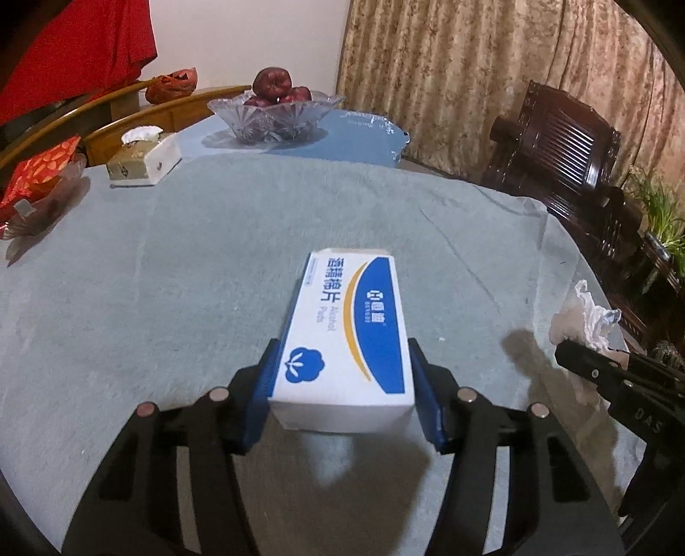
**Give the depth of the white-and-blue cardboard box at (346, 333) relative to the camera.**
11.3cm

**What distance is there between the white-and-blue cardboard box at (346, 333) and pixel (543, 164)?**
177.0cm

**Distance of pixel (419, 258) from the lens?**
22.4cm

